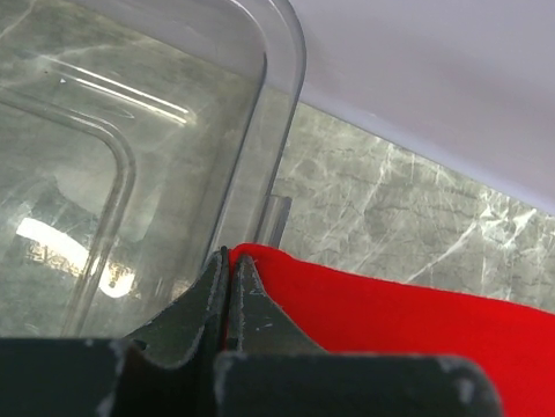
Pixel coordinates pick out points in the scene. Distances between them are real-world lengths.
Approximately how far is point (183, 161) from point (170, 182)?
0.014m

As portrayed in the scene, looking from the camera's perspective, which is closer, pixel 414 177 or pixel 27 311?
pixel 27 311

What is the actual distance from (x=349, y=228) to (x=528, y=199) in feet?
0.418

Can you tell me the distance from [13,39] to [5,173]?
7.6 centimetres

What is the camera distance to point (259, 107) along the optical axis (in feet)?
0.888

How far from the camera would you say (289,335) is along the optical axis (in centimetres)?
8.3

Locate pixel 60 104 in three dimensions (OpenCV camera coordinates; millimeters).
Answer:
(-120, -57, 243)

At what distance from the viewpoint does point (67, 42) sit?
0.249m

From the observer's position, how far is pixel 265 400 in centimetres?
3.1

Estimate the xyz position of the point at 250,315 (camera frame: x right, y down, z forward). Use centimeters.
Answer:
(-0.6, 2.2, 9.2)

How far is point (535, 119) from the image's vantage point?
23.6 centimetres

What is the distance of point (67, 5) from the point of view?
0.827 feet

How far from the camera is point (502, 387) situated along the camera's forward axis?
0.767ft

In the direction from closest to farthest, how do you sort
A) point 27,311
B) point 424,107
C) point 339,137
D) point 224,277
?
point 224,277, point 27,311, point 424,107, point 339,137

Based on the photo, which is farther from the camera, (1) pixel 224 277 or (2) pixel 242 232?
(2) pixel 242 232

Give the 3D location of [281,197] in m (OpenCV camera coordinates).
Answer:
(0.002, -0.006, 0.265)

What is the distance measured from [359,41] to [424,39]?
0.032 metres

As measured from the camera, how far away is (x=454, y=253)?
0.287 metres

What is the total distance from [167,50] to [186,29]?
0.017m

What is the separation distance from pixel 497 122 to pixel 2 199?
265 millimetres

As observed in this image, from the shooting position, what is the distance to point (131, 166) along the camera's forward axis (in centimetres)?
24.7

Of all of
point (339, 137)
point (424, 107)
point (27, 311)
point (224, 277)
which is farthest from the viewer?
point (339, 137)

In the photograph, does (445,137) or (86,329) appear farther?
(445,137)
